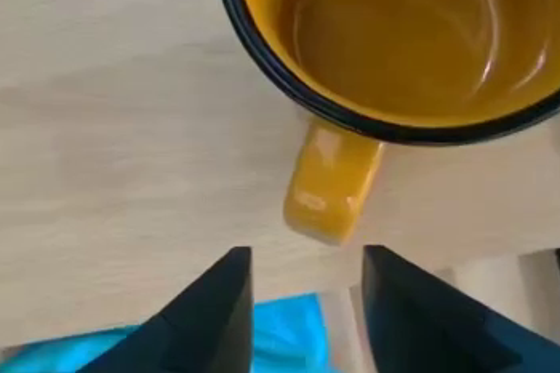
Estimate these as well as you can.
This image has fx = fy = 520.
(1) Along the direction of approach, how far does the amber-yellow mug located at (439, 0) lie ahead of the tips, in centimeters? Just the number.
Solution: 12.2
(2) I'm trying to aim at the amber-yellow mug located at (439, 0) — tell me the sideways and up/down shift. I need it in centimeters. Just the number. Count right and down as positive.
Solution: 5.9, -4.9
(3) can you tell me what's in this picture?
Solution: a yellow mug with a black rim sits on a light wooden surface, with dark gripper fingers near its handle and some bright blue material at the bottom.
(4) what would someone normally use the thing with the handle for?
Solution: drinking hot drinks
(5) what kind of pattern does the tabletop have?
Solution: light wood grain
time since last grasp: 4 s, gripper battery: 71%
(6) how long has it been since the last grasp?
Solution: 4 seconds
